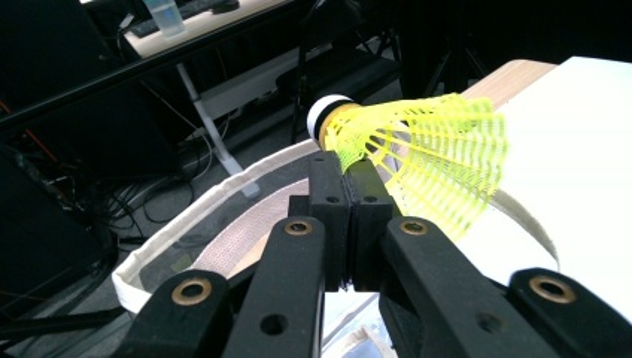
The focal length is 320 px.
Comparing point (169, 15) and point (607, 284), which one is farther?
point (169, 15)

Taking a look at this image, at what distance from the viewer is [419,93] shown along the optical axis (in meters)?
1.61

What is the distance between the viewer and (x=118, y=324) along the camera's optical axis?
3.845ft

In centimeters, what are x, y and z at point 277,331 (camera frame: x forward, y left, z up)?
(5.3, 0.6, -2.5)

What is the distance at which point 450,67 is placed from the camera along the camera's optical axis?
59.79 inches

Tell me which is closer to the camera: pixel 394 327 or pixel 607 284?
pixel 394 327

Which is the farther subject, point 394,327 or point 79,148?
point 79,148

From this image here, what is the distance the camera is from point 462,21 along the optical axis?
1.38 m

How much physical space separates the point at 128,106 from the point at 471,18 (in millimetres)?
1525

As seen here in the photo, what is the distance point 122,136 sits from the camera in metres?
1.47

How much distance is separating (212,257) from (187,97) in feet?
5.81

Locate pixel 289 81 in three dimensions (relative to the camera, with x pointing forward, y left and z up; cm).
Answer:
(130.9, 10.6, 39.6)

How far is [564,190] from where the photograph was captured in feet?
1.21

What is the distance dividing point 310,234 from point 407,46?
1.57 meters

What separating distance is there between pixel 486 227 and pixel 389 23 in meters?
1.14

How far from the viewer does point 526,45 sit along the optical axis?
48.70 inches

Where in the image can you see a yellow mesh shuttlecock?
[425,160]

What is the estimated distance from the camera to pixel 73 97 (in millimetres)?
793
